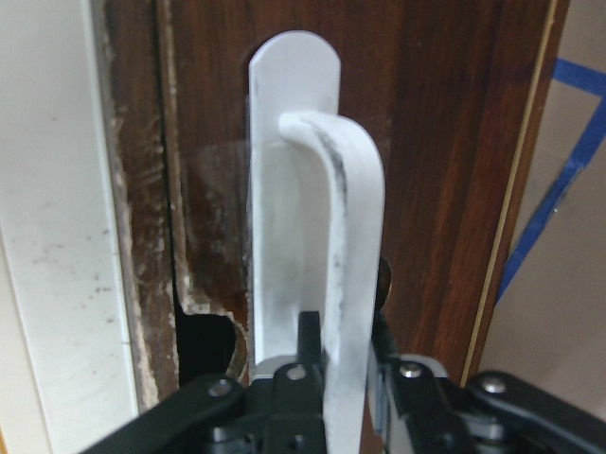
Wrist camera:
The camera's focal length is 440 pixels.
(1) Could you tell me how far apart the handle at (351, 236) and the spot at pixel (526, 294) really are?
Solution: 174 mm.
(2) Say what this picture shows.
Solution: A black gripper is positioned around a white pull handle mounted on a dark brown wooden surface.
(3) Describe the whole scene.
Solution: A white handle with a rounded backplate is fixed to a dark brown, wood-look panel, and the black fingers of a gripper reach in from the bottom on either side of it. To the left are a worn wooden edge with a dark hole and a white vertical surface with some smudges. On the right, strips of blue tape cross a tan surface.
